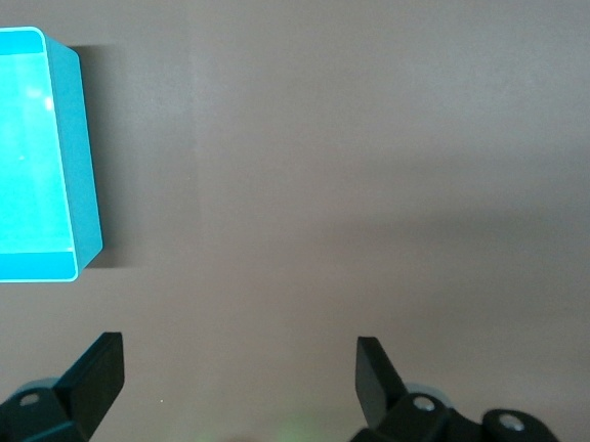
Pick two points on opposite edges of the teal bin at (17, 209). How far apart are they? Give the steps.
Real size ≈ 33.1 cm
Edges: (12, 28), (18, 282)
Size in pixels = √((18 − 12)² + (282 − 28)²) = 254 px
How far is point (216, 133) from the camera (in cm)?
58.0
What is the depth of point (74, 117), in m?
0.539
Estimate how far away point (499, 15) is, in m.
0.533
